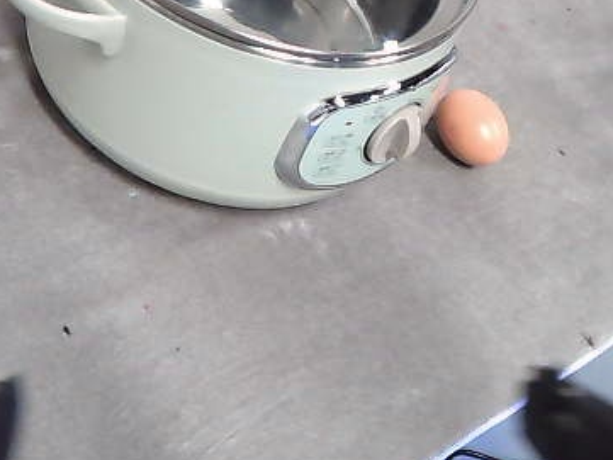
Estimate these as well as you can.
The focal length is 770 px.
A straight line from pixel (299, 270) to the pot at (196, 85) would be 13.6 centimeters long.
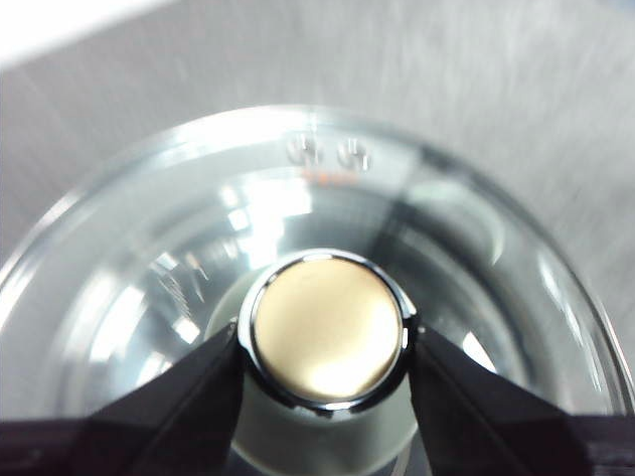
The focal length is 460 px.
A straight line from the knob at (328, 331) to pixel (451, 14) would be 65.8 centimeters long.
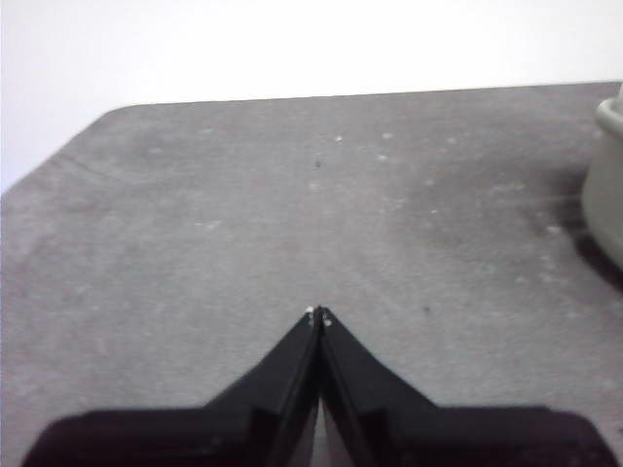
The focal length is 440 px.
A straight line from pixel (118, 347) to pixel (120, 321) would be 2.5 centimeters long.
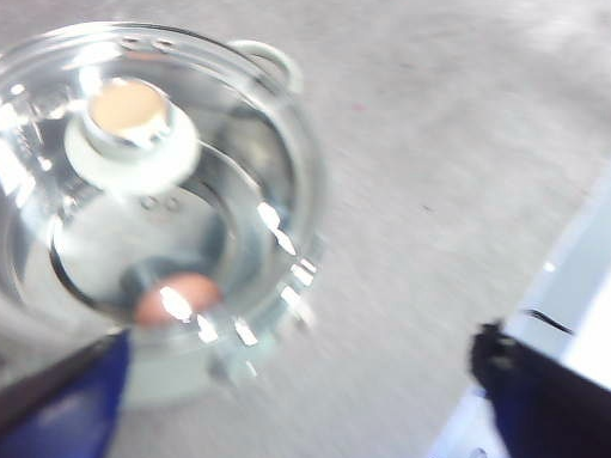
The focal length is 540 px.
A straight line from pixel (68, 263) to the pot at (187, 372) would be 14.5 centimeters long.
